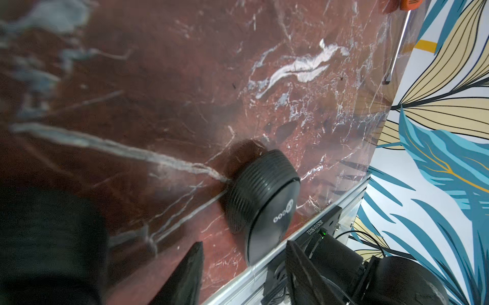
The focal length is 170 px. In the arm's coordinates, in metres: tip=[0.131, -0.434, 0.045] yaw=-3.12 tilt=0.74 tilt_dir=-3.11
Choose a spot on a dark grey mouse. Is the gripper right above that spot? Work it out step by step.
Dark grey mouse: pixel (264, 206)
Going straight down, the gripper lands at: (213, 215)
Offset right in the picture ≈ 0.017 m
Offset up in the picture ≈ 0.017 m
Picture right, in the arm's axes = (cos(yaw), sin(yaw)) = (cos(-3.12), sin(-3.12)) = (-1.000, -0.022)
Picture up, in the arm's axes = (-sin(yaw), cos(yaw)) = (0.022, -1.000)
Move = offset right · picture right + offset up · picture up = 0.017 · (-1.000, -0.022) + 0.017 · (0.022, -1.000) = (-0.017, -0.017) m
Target = tip + move = (0.131, -0.434) + (-0.017, -0.017) = (0.114, -0.451) m
Length of the move = √((-0.017)² + (-0.017)²) = 0.024 m
Lined up (within 0.02 m)? 0.024 ≥ 0.02, so no
